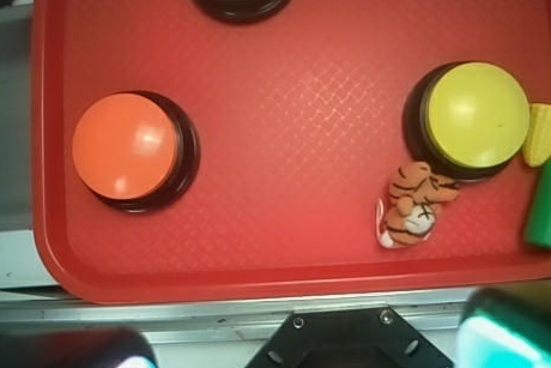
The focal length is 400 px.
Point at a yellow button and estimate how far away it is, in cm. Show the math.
Pixel: (477, 108)
Edge pixels: (477, 62), (477, 167)
Size in pixels = 167 - 62 = 105 px
True size ~ 7.1 cm
Depth = focal length * true size / size in pixels = 400 * 7.1 / 105 = 27.0 cm
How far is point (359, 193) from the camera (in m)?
0.29
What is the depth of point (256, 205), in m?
0.29
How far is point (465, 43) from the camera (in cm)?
29.8
